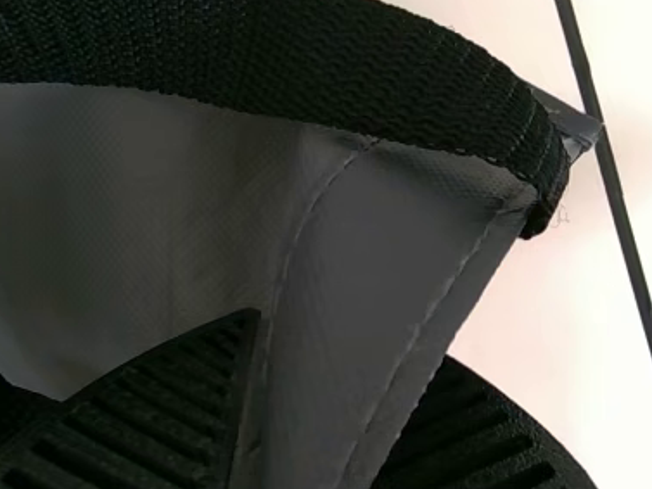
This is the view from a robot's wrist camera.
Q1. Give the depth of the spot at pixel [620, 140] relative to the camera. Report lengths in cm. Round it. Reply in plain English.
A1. The estimated depth of the spot at pixel [620, 140] from the camera is 52 cm.

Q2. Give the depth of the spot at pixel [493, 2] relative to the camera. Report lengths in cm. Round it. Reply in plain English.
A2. The estimated depth of the spot at pixel [493, 2] from the camera is 48 cm.

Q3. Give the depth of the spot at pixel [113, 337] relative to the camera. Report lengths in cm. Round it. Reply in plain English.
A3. The estimated depth of the spot at pixel [113, 337] from the camera is 30 cm.

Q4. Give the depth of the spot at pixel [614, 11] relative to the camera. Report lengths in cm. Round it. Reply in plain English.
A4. The estimated depth of the spot at pixel [614, 11] from the camera is 54 cm.

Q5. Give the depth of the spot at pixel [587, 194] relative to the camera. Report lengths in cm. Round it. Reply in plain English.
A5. The estimated depth of the spot at pixel [587, 194] from the camera is 50 cm.

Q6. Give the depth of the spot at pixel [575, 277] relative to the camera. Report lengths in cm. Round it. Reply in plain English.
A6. The estimated depth of the spot at pixel [575, 277] from the camera is 48 cm.

